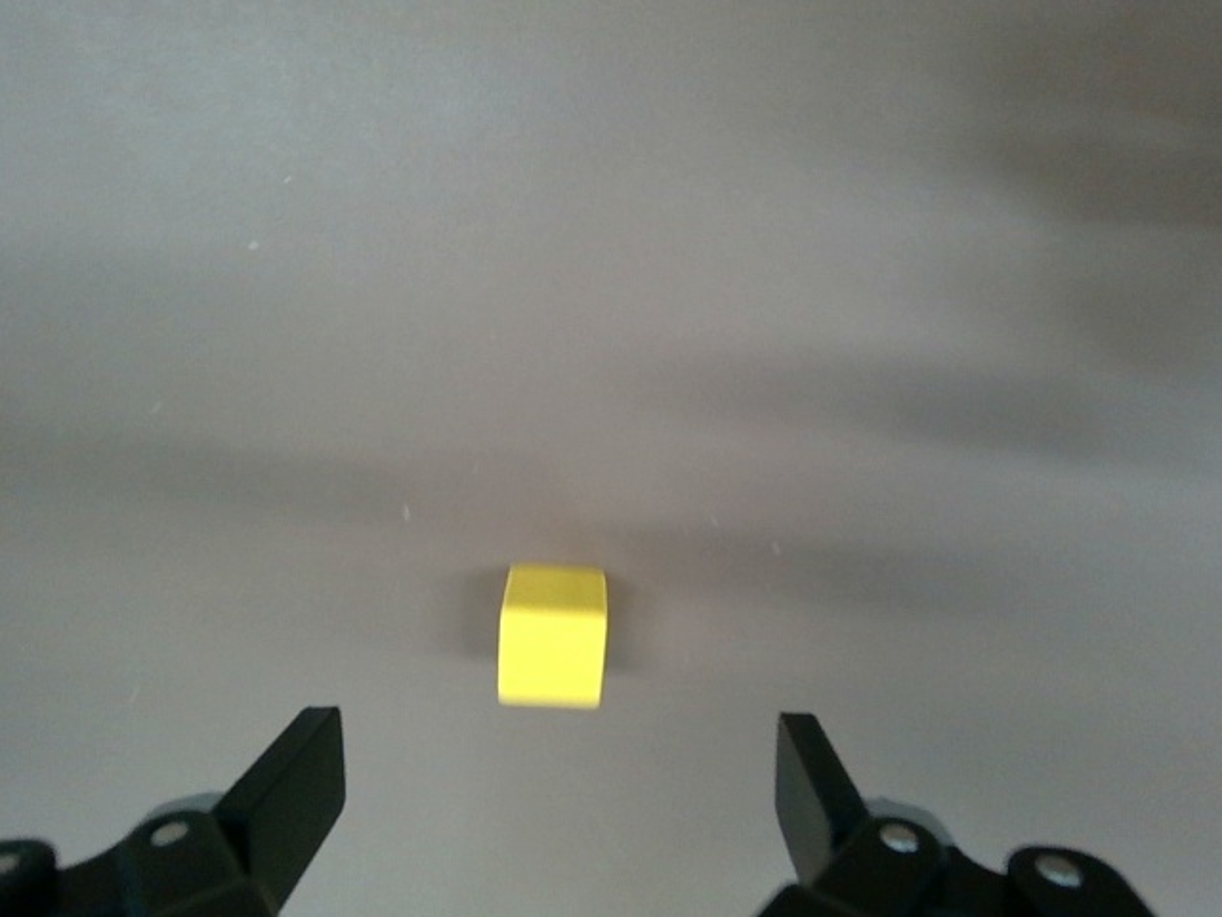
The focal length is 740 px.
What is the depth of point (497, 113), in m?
0.320
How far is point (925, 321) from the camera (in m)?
0.349
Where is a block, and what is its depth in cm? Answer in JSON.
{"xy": [550, 637], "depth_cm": 34.5}
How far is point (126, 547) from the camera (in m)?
0.381
